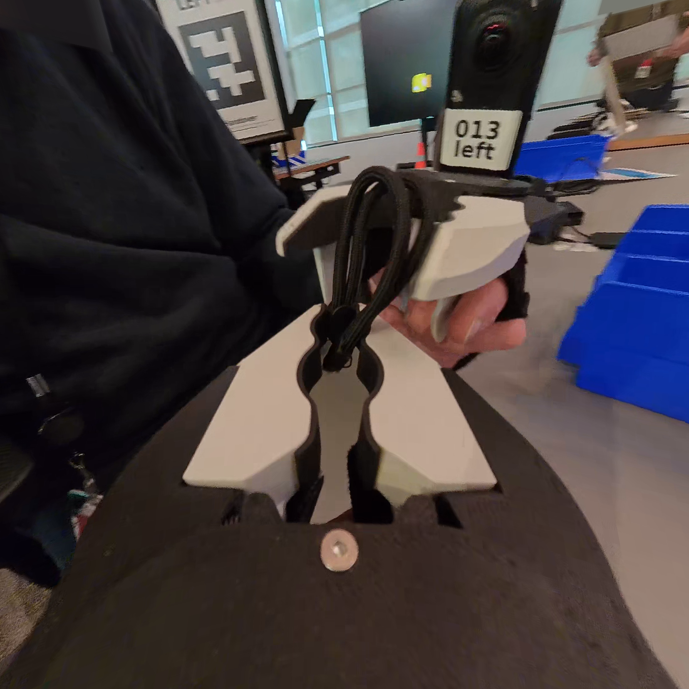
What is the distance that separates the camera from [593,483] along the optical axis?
206 millimetres

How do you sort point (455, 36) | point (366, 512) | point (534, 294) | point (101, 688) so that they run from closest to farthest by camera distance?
point (101, 688) < point (455, 36) < point (366, 512) < point (534, 294)

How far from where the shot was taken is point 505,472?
67 millimetres

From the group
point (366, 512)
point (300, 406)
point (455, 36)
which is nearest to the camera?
point (300, 406)

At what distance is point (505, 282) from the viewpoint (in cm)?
13.5

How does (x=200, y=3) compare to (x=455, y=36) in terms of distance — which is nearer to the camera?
(x=455, y=36)

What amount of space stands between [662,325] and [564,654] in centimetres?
24.4

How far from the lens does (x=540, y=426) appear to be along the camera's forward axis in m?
0.25

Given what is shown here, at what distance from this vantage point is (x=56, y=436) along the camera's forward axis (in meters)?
0.24

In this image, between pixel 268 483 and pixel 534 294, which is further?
pixel 534 294

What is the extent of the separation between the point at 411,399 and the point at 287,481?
0.04 m

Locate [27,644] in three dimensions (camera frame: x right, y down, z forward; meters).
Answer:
(-0.044, 0.042, 0.043)

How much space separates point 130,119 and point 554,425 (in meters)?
0.44

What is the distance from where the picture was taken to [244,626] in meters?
0.04

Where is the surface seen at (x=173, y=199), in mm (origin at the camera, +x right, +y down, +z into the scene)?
(-174, -148, 309)

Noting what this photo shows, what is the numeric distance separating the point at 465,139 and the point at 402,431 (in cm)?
18.2

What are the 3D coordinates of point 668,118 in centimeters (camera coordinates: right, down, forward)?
(157.6, -110.1, 152.3)

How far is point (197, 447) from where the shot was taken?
0.07m

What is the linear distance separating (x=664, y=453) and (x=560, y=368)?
94 millimetres

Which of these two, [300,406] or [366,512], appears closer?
[300,406]

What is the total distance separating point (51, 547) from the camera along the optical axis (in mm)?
294

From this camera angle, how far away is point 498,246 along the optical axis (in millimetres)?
96

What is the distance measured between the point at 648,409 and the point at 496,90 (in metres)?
0.25
